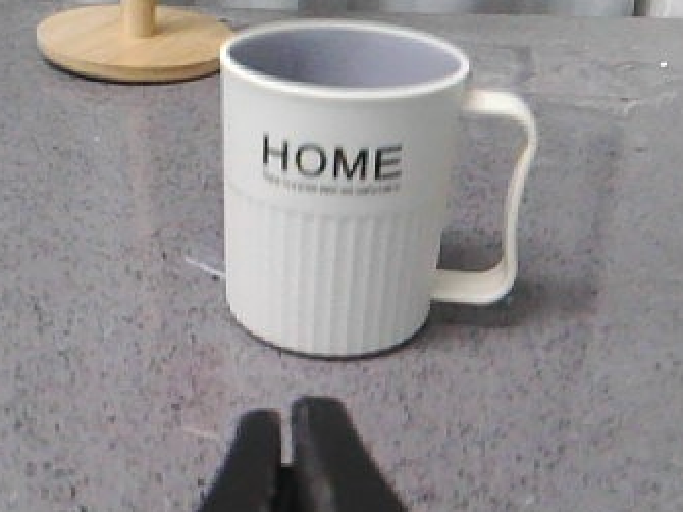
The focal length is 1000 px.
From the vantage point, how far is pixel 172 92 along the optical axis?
57.9cm

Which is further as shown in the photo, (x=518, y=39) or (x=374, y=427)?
(x=518, y=39)

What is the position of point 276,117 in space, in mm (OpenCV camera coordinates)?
(-20, -43, 310)

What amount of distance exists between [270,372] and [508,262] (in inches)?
3.74

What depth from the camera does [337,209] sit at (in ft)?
1.052

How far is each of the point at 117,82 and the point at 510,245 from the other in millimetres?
312

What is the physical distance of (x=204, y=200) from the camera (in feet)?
1.493

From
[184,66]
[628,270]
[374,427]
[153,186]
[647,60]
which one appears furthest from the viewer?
[647,60]

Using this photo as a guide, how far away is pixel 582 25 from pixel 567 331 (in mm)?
449

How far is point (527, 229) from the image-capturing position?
0.455m

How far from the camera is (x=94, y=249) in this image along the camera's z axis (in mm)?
406

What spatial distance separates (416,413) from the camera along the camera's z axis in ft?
1.080

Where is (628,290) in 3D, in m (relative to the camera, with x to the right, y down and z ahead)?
(0.114, 0.013, 0.412)

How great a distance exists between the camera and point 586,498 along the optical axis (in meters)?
0.301

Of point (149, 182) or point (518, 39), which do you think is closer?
point (149, 182)

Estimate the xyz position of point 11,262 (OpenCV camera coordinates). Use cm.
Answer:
(-13.1, 0.3, 39.2)

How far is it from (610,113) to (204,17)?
0.276 meters

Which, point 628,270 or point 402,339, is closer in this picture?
point 402,339

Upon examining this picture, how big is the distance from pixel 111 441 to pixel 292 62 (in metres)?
0.152

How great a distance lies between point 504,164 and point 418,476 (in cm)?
25.2

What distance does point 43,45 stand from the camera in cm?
59.8

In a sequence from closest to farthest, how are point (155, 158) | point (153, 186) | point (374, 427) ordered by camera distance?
point (374, 427) → point (153, 186) → point (155, 158)

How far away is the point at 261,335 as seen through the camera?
1.165 ft
